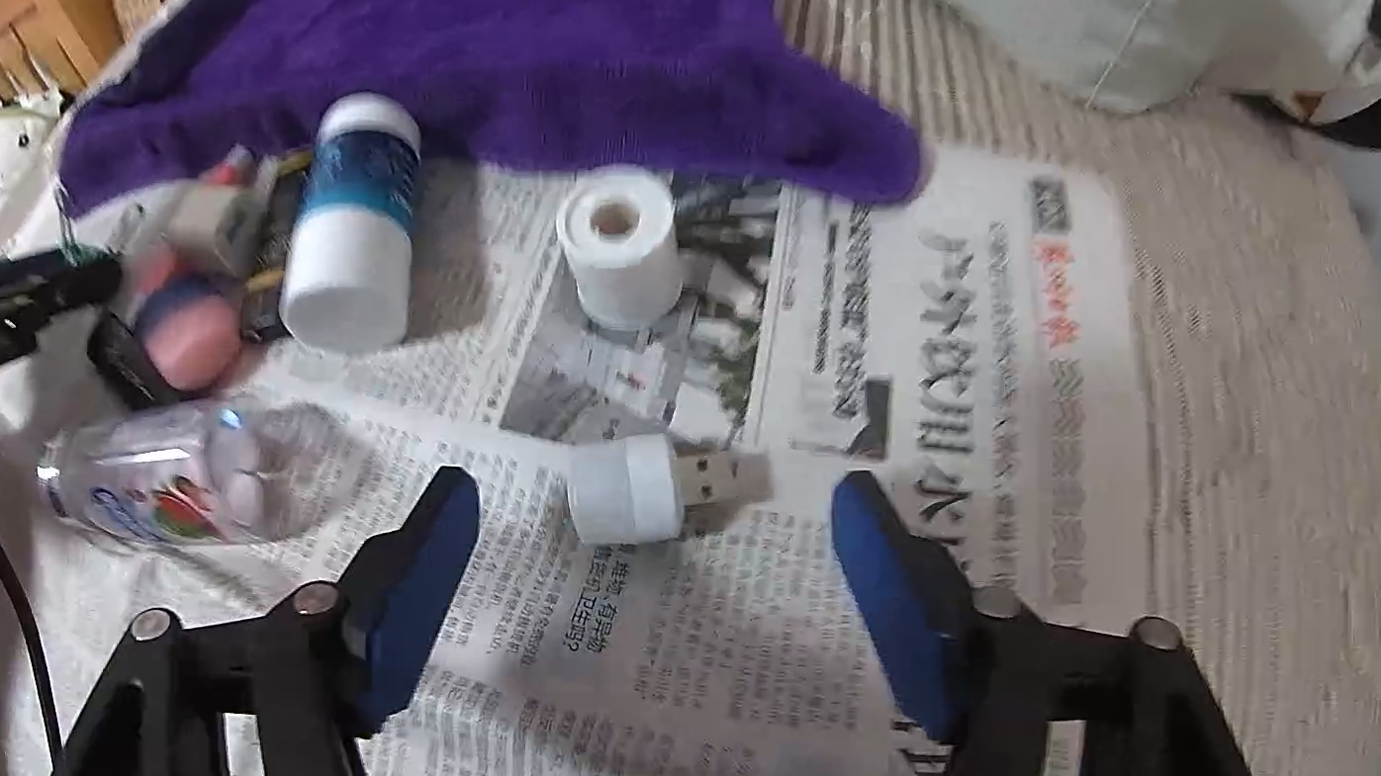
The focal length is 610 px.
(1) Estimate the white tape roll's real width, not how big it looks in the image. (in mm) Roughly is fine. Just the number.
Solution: 26
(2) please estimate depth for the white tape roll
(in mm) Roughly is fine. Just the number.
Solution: 149
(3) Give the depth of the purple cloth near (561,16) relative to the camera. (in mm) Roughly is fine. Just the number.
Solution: 233
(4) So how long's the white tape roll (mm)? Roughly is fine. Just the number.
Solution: 42
